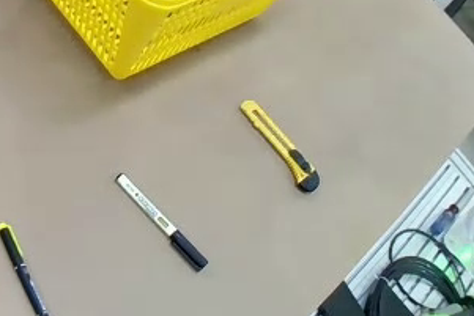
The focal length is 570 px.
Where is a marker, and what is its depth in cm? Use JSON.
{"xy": [178, 241], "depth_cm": 60.8}
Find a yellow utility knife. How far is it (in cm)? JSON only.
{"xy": [307, 180], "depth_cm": 71.4}
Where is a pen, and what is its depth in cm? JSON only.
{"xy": [7, 233], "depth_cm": 53.7}
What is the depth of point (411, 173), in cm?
81.2
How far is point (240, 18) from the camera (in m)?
0.764
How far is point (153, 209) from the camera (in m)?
0.615
